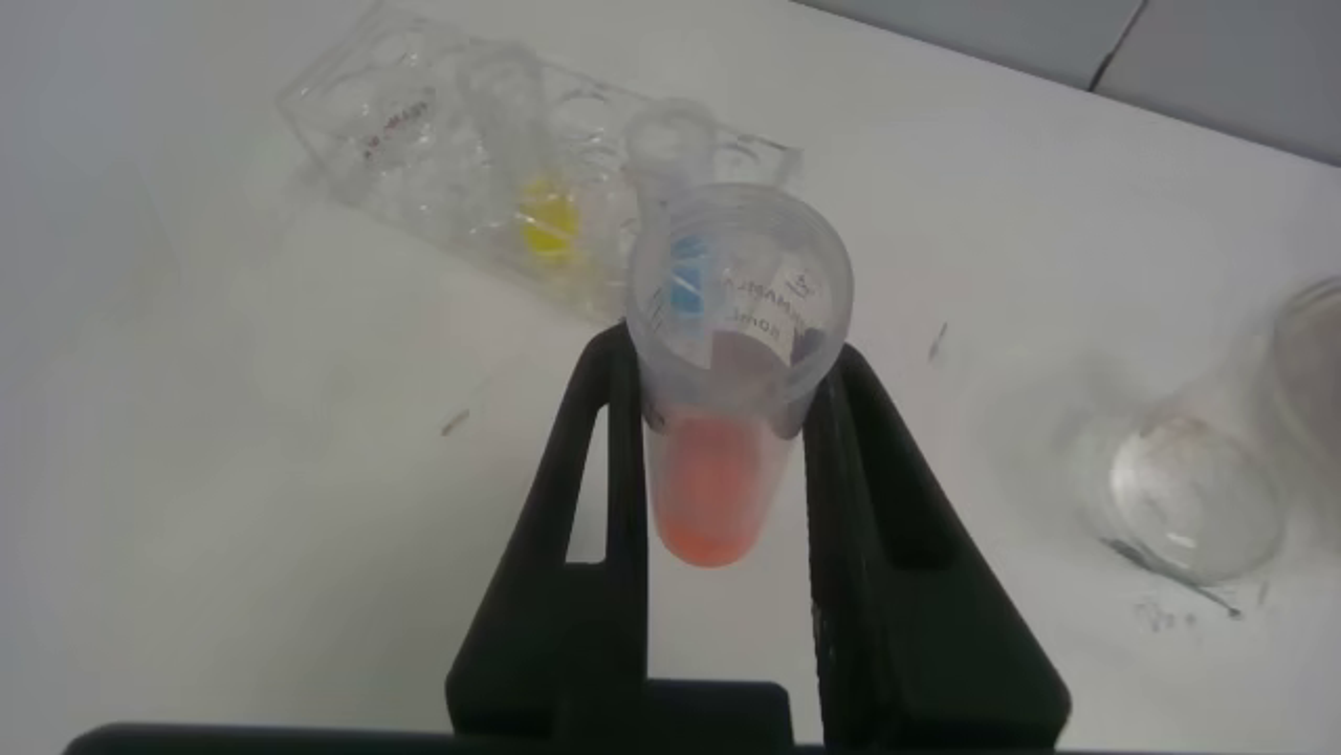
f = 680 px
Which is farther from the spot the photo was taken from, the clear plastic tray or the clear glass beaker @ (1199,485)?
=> the clear plastic tray
